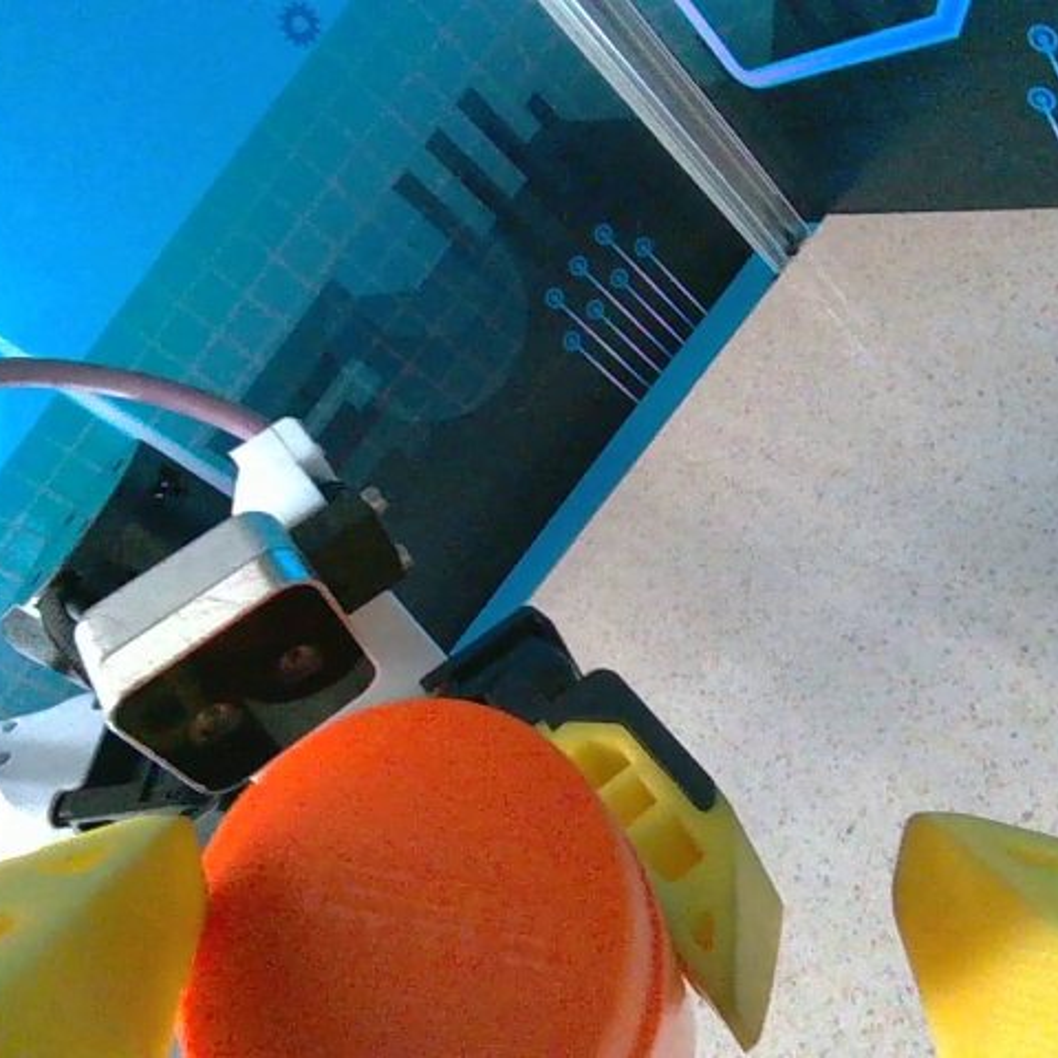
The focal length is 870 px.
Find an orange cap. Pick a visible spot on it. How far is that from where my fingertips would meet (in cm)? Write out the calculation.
Where the fingertips would meet: at (547, 858), depth ~ 9.3 cm
Orange cap: at (426, 887), depth ~ 8.9 cm
Ahead = object depth - fingertip depth = 8.9 - 9.3 = -0.4 cm
Right of the fingertips ~ -1.3 cm
Down from the fingertips ~ 0.2 cm
Straight-line distance = sqrt(ahead**2 + right**2 + down**2) = sqrt((-0.4)**2 + (-1.3)**2 + 0.2**2) = 1.4 cm
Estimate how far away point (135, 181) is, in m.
0.640
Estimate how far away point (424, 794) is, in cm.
9.5
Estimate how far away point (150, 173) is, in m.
0.642
